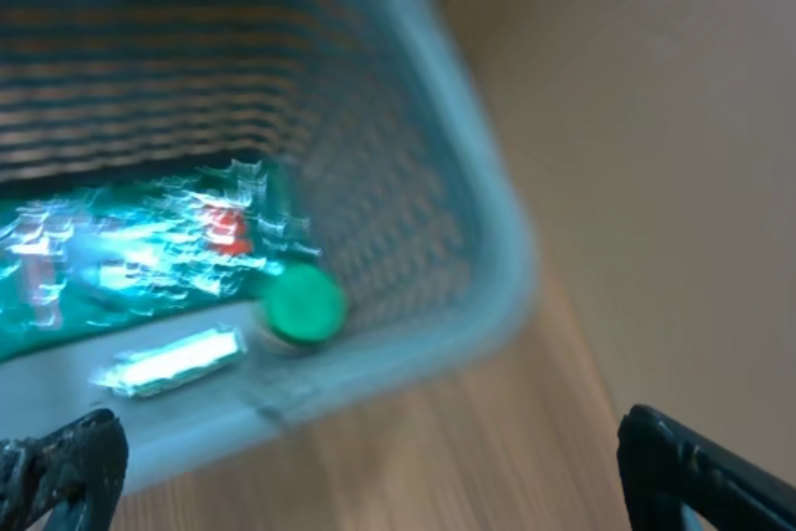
Is pulling the green packet at (83, 263) to the right in the photo a way to move it away from the green round cap at (302, 300)? Format: JSON
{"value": "no"}

Which side edge of the image is the green packet at (83, 263) not nearer to than the green round cap at (302, 300), right or left? Format: JSON
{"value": "right"}

